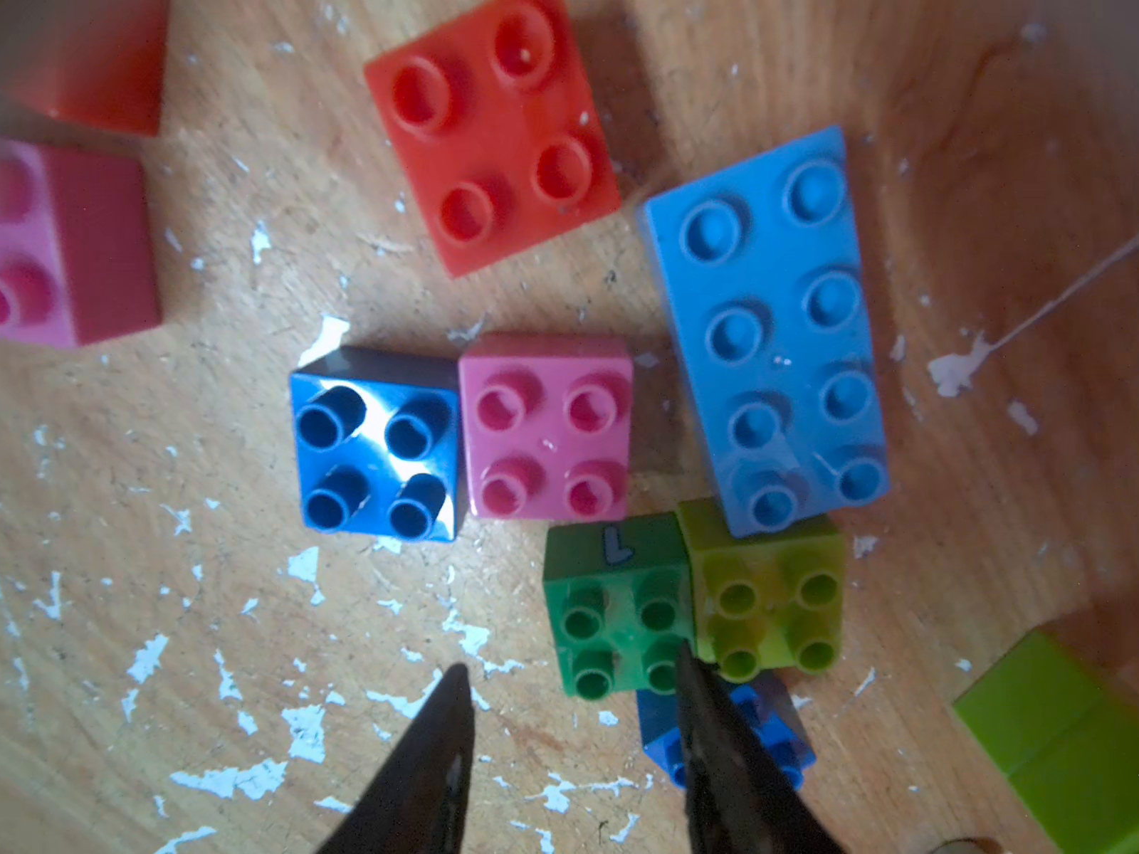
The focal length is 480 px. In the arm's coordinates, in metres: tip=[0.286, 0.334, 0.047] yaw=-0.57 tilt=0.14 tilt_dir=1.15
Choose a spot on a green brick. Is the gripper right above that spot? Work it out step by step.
Green brick: at (616, 567)
Going straight down, the gripper lands at: (581, 654)
Gap right in the image ≈ 0.007 m
Gap up in the image ≈ 0.019 m
Image right, in the arm's axes = (cos(yaw), sin(yaw)) = (cos(-0.57), sin(-0.57)) = (0.842, -0.540)
Image up, in the arm's axes = (-sin(yaw), cos(yaw)) = (0.540, 0.842)
Move = gap right × image right + gap up × image up = 0.007 × (0.842, -0.540) + 0.019 × (0.540, 0.842) = (0.016, 0.012) m
New position = tip + move = (0.286, 0.334) + (0.016, 0.012) = (0.302, 0.346) m
Length of the move = √(0.016² + 0.012²) = 0.02000 m
Lined up (within 0.02 m)? 0.02000 ≥ 0.02, so no
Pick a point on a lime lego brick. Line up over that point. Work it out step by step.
Lime lego brick: at (1110, 787)
Going straight down, the gripper lands at: (581, 654)
Gap right in the image ≈ 0.114 m
Gap up in the image ≈ -0.023 m
Image right, in the arm's axes = (cos(yaw), sin(yaw)) = (cos(-0.57), sin(-0.57)) = (0.842, -0.540)
Image up, in the arm's axes = (-sin(yaw), cos(yaw)) = (0.540, 0.842)
Move = gap right × image right + gap up × image up = 0.114 × (0.842, -0.540) + (-0.023) × (0.540, 0.842) = (0.084, -0.081) m
New position = tip + move = (0.286, 0.334) + (0.084, -0.081) = (0.370, 0.253) m
Length of the move = √(0.084² + (-0.081)²) = 0.117 m
Lined up to begin with (within 0.02 m)? 0.117 ≥ 0.02, so no
